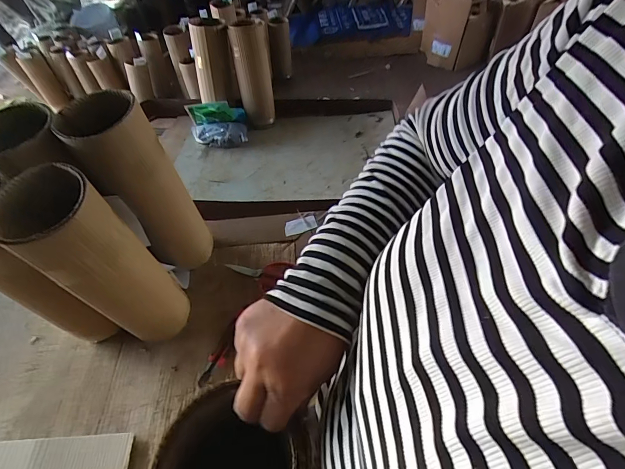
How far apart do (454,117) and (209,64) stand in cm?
132.1

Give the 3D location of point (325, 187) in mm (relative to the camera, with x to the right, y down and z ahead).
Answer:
(47, -168, 1302)

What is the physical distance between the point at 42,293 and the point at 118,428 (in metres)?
0.30

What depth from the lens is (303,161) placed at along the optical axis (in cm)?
141.6

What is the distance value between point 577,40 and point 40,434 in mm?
938

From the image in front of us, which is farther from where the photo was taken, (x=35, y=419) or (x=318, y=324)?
(x=35, y=419)

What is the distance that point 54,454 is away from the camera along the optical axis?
0.67m

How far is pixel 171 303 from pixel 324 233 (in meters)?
0.50

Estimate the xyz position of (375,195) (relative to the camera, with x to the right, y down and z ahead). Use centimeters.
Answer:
(5.8, -3.6, 33.6)

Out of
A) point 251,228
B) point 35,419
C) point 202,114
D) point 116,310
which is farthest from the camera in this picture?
point 202,114

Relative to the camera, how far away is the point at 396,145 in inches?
14.47

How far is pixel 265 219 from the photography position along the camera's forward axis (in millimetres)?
960

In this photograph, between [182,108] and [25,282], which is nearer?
[25,282]

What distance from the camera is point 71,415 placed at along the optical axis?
2.283ft

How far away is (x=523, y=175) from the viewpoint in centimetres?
19.1

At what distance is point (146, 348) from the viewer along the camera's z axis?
757 millimetres

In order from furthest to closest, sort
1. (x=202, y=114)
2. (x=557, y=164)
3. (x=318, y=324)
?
(x=202, y=114) > (x=318, y=324) > (x=557, y=164)

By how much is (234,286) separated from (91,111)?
43.0cm

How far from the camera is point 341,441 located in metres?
0.27

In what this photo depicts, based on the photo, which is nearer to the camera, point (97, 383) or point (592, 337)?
point (592, 337)

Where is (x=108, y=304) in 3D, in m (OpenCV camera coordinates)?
(-0.337, 0.116, 0.606)

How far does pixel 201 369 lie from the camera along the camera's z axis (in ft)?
2.36

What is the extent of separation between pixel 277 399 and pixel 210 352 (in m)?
0.50
